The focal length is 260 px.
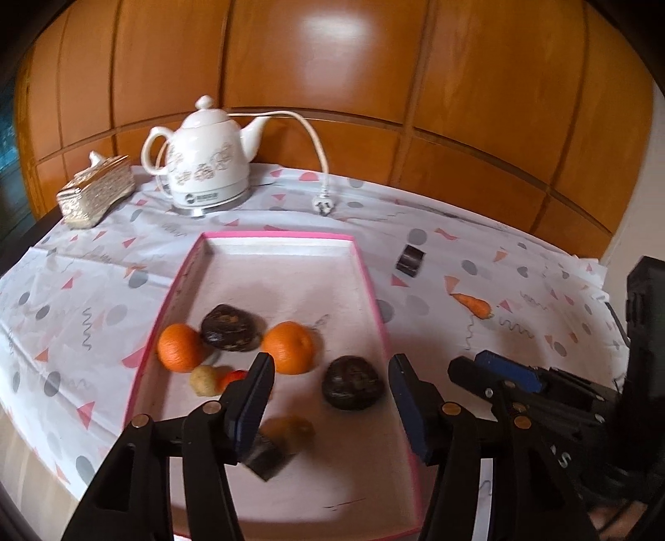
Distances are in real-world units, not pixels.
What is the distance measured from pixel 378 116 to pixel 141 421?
20.52 inches

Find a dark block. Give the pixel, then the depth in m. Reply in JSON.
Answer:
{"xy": [410, 260], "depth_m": 0.299}

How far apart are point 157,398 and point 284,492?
119 mm

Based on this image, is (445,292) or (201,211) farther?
(201,211)

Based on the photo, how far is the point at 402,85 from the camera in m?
0.341

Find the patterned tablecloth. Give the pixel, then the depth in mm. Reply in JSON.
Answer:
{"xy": [520, 300], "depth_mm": 328}

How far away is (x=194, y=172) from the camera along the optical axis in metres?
0.318

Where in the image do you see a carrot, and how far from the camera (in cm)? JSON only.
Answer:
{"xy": [474, 306], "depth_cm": 28.4}

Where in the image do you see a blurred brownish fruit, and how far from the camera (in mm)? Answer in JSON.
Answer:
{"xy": [291, 431], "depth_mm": 138}

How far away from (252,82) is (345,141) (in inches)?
9.02

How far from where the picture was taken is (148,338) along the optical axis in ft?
0.525

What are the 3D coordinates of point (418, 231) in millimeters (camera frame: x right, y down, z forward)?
(138, -91, 371)

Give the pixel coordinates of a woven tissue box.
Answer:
(98,189)

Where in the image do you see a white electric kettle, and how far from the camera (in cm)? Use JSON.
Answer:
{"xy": [208, 160], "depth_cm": 31.7}

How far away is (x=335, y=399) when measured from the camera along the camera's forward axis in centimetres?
16.5

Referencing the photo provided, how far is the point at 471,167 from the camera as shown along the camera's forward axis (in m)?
0.427

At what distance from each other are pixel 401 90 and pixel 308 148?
219 mm

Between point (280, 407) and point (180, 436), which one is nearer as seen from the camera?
point (180, 436)

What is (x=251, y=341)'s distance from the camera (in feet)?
0.624

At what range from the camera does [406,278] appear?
12.29 inches

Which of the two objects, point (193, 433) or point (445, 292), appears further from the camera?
point (445, 292)

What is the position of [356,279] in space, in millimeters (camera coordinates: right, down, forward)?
(29, -11, 273)

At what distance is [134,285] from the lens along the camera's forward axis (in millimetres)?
239
